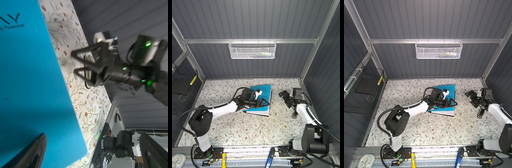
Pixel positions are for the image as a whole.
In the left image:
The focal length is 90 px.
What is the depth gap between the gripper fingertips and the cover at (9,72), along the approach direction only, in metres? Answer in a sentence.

The forward offset of the cover at (9,72) from the gripper's fingertips along the gripper's axis is 0.025 metres.

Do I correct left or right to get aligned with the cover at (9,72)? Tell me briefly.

The cover at (9,72) is positioned to the gripper's left.

